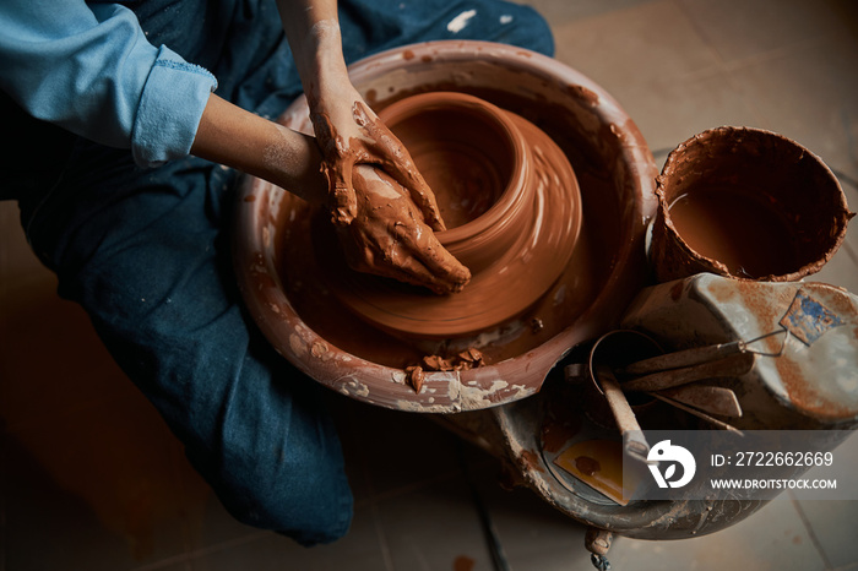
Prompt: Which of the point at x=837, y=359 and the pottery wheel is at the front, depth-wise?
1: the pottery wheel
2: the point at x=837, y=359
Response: 2: the point at x=837, y=359

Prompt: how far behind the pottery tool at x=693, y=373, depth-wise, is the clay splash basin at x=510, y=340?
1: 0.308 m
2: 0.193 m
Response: 2: 0.193 m

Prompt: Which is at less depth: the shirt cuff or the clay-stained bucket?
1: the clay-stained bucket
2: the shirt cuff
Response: 2: the shirt cuff

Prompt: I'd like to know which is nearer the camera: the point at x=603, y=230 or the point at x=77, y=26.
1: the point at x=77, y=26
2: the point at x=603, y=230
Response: 1: the point at x=77, y=26

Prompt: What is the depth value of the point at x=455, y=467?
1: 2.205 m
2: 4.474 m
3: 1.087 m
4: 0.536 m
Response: 3: 1.087 m

